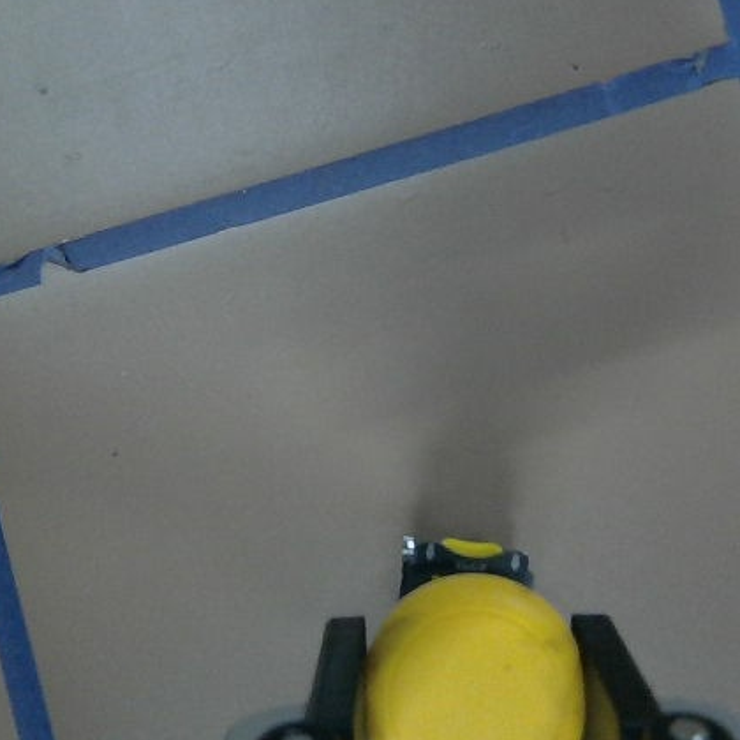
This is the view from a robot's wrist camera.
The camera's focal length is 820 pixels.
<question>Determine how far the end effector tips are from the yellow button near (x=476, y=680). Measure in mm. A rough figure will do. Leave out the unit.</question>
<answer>15</answer>
